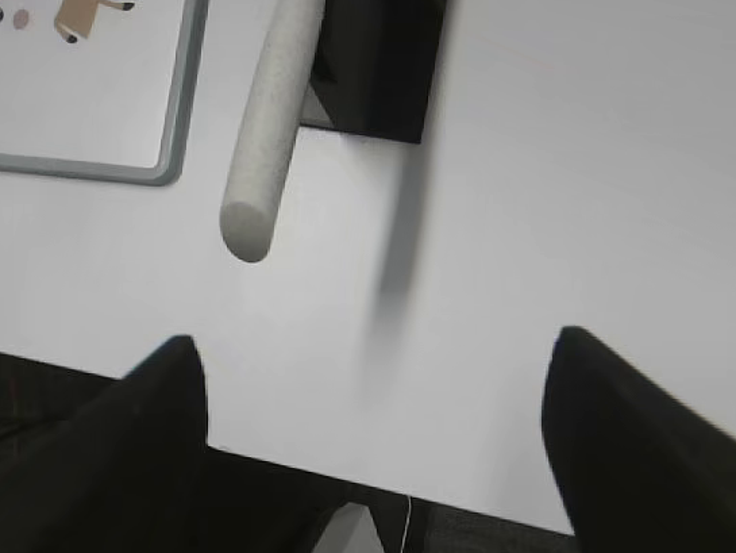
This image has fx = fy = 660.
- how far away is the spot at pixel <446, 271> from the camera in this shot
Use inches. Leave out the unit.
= 13.9
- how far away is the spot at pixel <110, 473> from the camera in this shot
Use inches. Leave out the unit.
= 3.3
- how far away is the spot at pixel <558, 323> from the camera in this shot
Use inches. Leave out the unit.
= 13.5
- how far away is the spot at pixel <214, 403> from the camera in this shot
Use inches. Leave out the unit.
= 14.2
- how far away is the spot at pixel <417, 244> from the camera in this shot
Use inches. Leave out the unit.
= 14.0
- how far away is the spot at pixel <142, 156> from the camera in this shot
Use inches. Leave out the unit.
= 14.7
